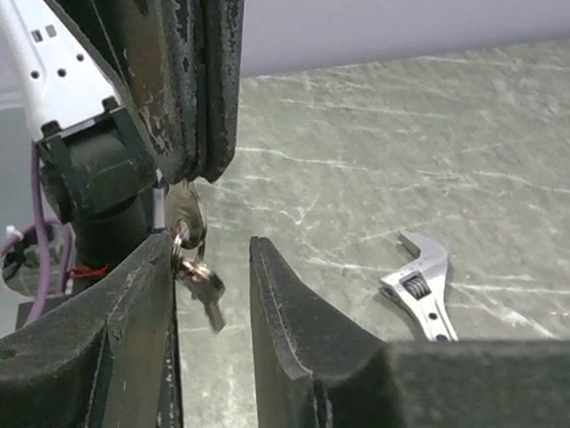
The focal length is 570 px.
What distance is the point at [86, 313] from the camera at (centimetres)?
It's 9 cm away.
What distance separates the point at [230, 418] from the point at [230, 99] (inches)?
Roughly 13 in.
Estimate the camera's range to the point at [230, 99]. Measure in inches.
About 5 in.
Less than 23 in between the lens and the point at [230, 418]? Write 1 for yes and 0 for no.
1
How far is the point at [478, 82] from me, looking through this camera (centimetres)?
70 cm from the camera.
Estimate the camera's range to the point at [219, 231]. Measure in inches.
Approximately 21 in.
